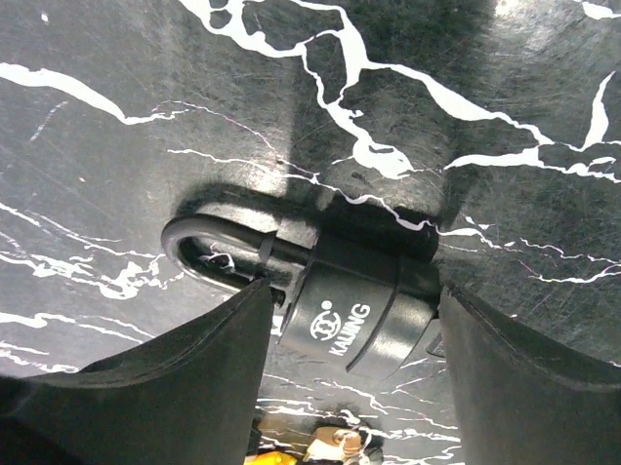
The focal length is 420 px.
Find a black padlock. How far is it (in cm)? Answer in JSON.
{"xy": [354, 293], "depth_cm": 14.7}
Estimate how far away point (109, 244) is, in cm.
17.0
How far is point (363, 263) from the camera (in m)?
0.149
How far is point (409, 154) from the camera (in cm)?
13.5
